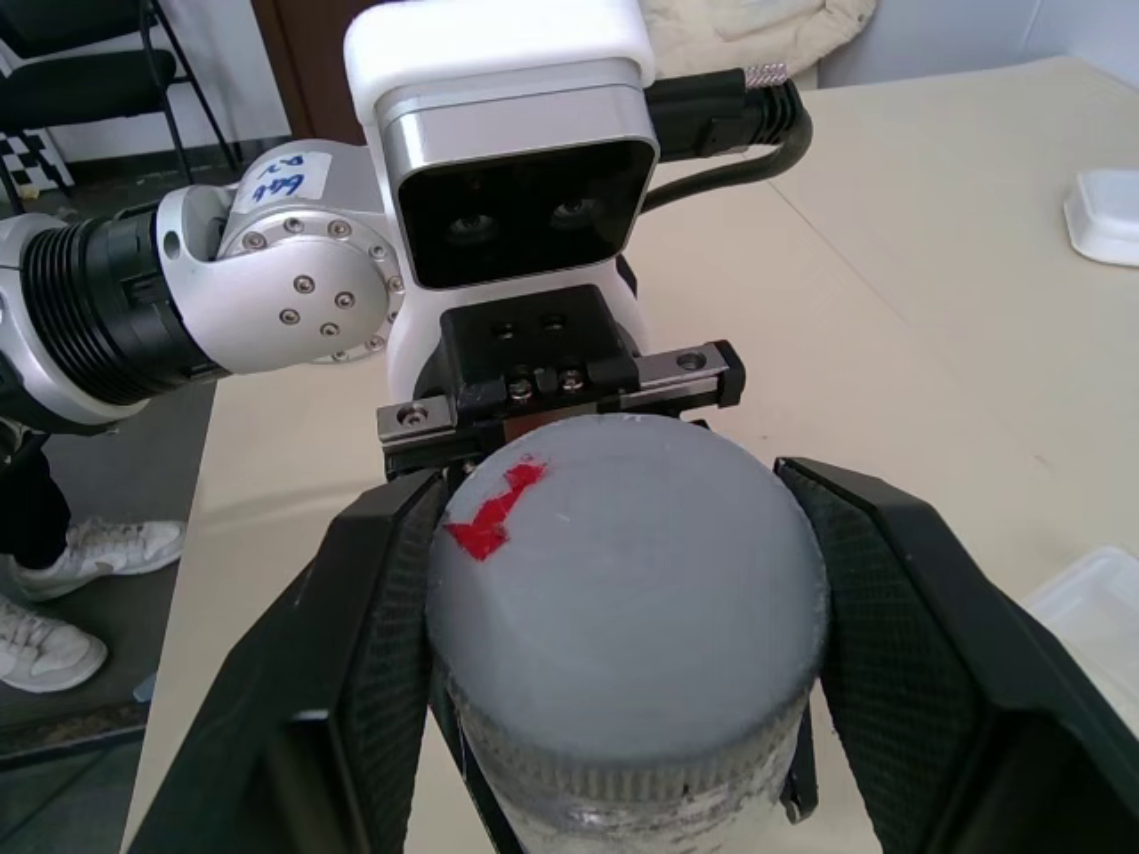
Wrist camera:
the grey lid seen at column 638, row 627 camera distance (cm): 8
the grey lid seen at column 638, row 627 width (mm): 45
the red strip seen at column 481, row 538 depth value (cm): 8
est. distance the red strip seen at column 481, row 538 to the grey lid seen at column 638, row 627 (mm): 21
